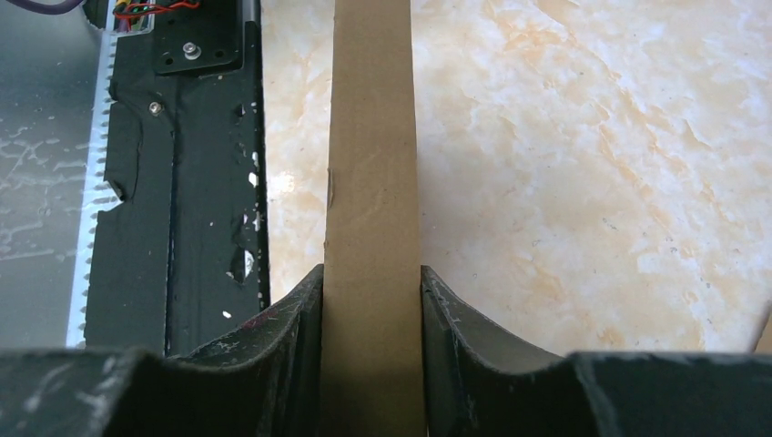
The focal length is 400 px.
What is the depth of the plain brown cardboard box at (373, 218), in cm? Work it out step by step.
Actual span: about 2.9 cm
Opposite edges: (327, 218), (418, 218)
Apparent span = 418 - 327 = 91 px
Distance = focal length * actual span / apparent span = 400 * 2.9 / 91 = 12.7 cm
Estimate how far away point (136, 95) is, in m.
0.305
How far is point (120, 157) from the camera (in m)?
0.287
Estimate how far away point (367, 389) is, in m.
0.110
